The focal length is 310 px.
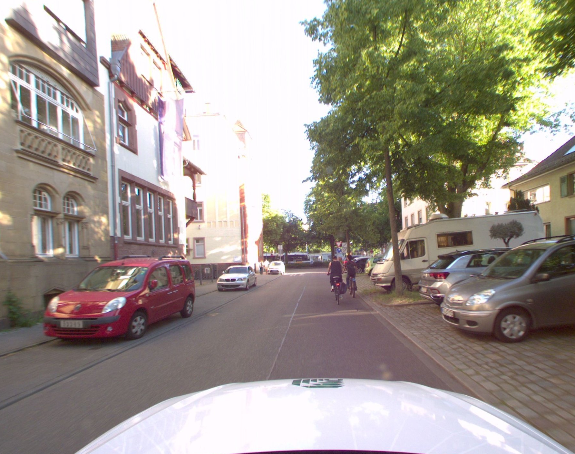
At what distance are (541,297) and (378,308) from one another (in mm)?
5037

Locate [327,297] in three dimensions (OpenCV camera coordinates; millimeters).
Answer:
(1689, 2891, 12610)

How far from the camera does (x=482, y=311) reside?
4.84m

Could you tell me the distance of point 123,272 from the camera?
26.1 feet

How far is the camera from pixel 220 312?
1059cm

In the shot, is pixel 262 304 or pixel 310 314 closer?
pixel 310 314

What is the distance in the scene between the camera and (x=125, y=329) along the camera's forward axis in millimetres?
6676

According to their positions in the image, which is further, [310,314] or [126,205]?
[126,205]

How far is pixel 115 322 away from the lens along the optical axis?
6498 millimetres

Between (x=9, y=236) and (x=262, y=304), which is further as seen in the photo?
(x=262, y=304)

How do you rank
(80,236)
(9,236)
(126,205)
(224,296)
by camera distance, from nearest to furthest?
(9,236) → (80,236) → (126,205) → (224,296)

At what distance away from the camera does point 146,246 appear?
14.9 metres

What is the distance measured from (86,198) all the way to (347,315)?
959 cm

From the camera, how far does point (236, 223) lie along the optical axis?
117 ft

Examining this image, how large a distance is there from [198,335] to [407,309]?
562 cm

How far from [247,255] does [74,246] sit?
24.3m

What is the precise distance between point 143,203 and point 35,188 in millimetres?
5646

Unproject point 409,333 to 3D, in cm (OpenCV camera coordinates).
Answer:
(252, 215, 606)

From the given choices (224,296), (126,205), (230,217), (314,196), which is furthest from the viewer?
(230,217)

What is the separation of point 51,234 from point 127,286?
342cm

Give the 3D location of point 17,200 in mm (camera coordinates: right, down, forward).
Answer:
(-7010, -637, 8933)

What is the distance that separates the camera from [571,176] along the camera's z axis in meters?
18.8

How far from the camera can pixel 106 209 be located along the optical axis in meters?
12.4
